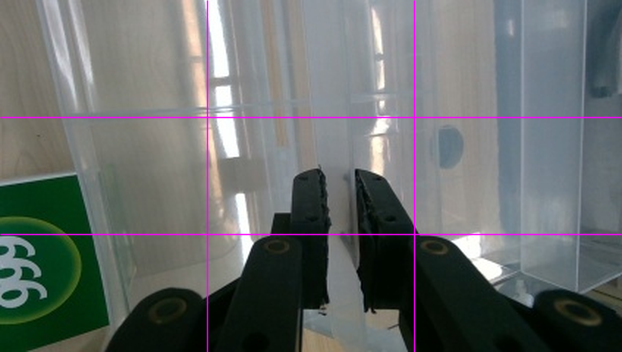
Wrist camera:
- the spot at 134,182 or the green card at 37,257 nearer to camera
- The green card at 37,257.
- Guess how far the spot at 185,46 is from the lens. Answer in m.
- Roughly 0.251 metres.
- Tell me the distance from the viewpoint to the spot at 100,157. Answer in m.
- Roughly 0.227 metres.
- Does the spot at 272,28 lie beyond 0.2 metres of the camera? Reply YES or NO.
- YES.
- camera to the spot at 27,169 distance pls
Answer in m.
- Roughly 0.215 metres.
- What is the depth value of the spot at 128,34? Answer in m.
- Roughly 0.231 metres.
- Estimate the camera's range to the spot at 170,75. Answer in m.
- Roughly 0.249 metres.
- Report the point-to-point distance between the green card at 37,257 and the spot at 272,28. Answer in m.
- Roughly 0.229 metres.
